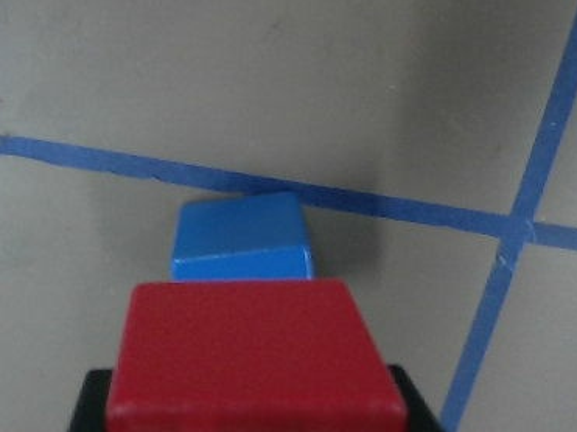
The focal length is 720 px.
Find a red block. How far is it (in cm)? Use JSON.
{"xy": [257, 409], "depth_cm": 12.2}
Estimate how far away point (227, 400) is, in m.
0.123
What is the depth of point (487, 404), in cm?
32.2
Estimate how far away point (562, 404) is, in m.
0.320
